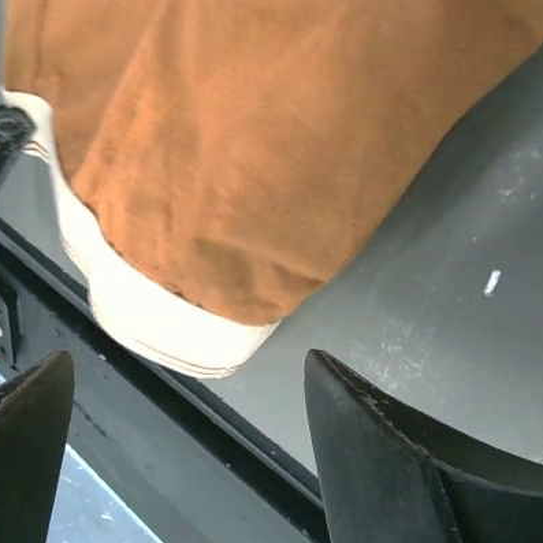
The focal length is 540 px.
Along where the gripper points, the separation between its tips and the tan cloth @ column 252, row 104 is 36 millimeters.
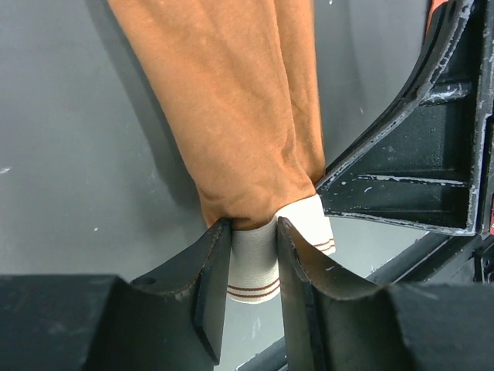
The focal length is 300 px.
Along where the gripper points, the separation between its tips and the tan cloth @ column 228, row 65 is 44 millimeters.
